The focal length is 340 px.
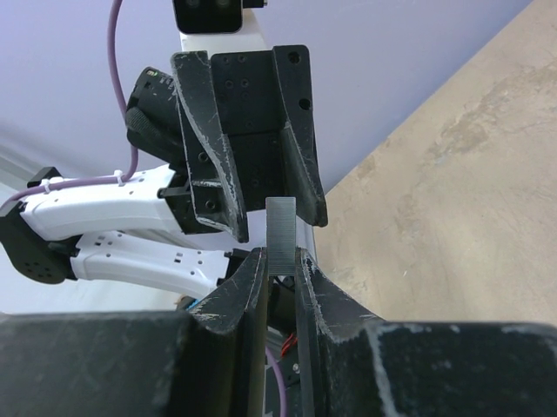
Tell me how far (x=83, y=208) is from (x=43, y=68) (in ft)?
1.217

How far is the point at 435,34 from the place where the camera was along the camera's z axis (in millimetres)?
550

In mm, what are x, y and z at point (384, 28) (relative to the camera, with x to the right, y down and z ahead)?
(159, -300, 547)

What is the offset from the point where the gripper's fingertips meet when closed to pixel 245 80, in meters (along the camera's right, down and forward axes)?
(-0.023, -0.101, 0.063)

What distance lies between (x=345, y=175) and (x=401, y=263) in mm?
311

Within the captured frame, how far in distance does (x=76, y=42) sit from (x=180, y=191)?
41.0cm

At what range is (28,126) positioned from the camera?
25.07 inches

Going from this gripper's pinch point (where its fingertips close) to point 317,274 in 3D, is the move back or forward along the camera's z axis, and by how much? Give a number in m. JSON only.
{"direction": "back", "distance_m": 0.041}

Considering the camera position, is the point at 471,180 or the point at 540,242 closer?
the point at 540,242

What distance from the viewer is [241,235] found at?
0.152 m

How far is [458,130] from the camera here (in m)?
0.480

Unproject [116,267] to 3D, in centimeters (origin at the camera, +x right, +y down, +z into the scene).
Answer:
(-21.1, 6.7, 42.5)

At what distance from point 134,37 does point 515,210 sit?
1.929 ft

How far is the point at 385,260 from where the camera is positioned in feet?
1.516

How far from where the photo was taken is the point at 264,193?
0.225m

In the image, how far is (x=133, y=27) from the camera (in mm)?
534

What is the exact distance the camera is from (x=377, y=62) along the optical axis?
0.577 meters

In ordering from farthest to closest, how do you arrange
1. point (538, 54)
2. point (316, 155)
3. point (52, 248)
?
point (538, 54) > point (52, 248) > point (316, 155)

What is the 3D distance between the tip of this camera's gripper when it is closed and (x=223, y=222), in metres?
0.056

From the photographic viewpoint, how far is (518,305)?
300mm

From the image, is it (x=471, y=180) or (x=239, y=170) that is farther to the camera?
(x=471, y=180)

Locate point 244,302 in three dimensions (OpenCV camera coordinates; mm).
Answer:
(-10, 22, 86)

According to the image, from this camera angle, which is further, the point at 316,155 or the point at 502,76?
the point at 502,76

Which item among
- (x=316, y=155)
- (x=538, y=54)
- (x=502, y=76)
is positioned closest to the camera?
(x=316, y=155)

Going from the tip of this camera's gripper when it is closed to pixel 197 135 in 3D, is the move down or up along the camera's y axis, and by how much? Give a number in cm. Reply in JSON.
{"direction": "up", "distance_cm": 6.0}

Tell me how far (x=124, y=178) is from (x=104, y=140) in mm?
353

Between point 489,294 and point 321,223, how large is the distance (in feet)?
0.843
